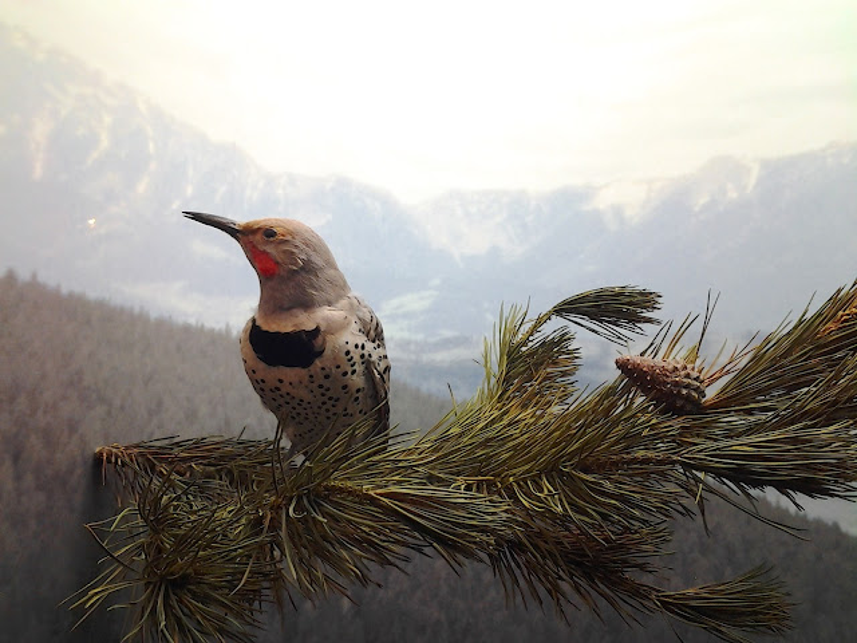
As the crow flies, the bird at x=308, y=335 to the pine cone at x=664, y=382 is 0.242 meters.
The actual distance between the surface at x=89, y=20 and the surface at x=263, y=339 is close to 0.459 meters.
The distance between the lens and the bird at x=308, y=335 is 0.660 meters.
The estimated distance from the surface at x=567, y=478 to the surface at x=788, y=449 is 0.110 meters.
